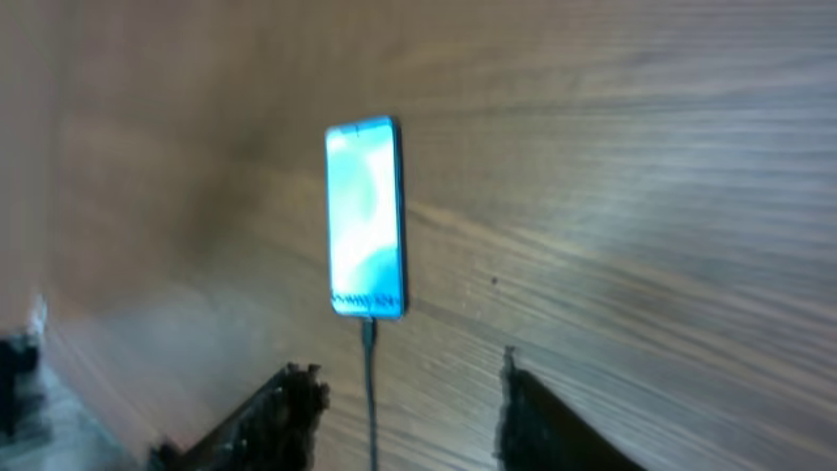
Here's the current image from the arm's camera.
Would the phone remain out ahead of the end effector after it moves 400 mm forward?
Nope.

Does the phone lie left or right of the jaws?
left

